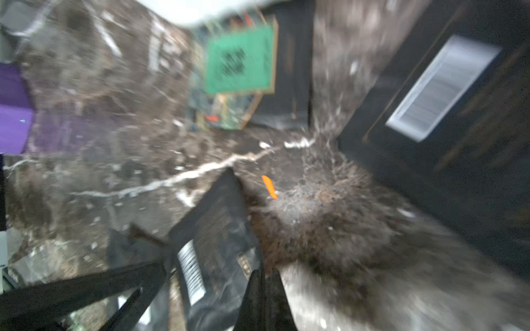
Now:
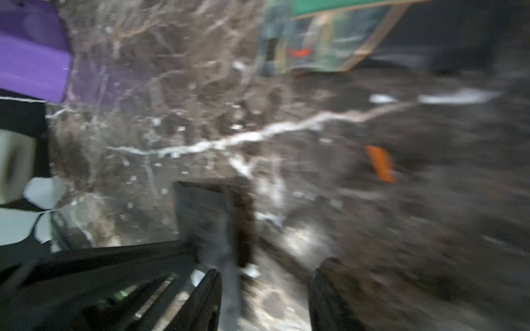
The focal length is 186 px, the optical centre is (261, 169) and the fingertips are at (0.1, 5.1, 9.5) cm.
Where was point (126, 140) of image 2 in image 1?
[89, 185]
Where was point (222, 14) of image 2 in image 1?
[163, 86]
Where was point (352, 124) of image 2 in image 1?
[252, 162]
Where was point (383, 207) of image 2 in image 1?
[274, 216]
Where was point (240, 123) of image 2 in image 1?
[181, 165]
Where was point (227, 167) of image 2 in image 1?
[175, 200]
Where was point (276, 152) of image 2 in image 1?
[208, 185]
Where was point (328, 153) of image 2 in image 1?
[240, 183]
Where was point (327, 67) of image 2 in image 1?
[230, 127]
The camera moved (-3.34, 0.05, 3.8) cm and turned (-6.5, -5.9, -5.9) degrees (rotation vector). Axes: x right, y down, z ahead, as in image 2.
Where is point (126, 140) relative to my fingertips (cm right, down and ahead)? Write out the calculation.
Same point in image 1: (89, 185)
Lens distortion: small
Without the rotation = (89, 185) rotated by (6.5, 5.9, 5.9) degrees = (122, 148)
Shift in y = 148 - 140 = 8 px, too small to triangulate
Depth ≈ 19.2 cm
Right of the camera ≈ -14.0 cm
Down from the camera ≈ -2.8 cm
Offset = (right, down, depth) - fingertips = (-14.0, -2.8, 19.2) - (0.1, 5.1, 9.5) = (-14.1, -7.9, 9.7) cm
Would the fingertips close on that exact spot? no
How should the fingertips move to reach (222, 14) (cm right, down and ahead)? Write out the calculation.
Same point in image 1: (163, 86)
Lens distortion: small
Without the rotation = (163, 86) rotated by (6.5, 5.9, 5.9) degrees = (191, 55)
Shift in y = 55 - 14 = 41 px
Pixels from centre = 55 - 169 = -114 px
Depth = (focal length * move down - pixels from centre * move ahead) / shift = (186 * 0.05 - (-114) * 3.8) / 41 = (9.3 - (-433.2)) / 41 = 442.5 / 41 = 10.8 cm
Right of the camera ≈ -2.3 cm
Down from the camera ≈ -8.4 cm
Offset = (right, down, depth) - fingertips = (-2.3, -8.4, 10.8) - (0.1, 5.1, 9.5) = (-2.4, -13.5, 1.3) cm
Would the fingertips close on that exact spot? no
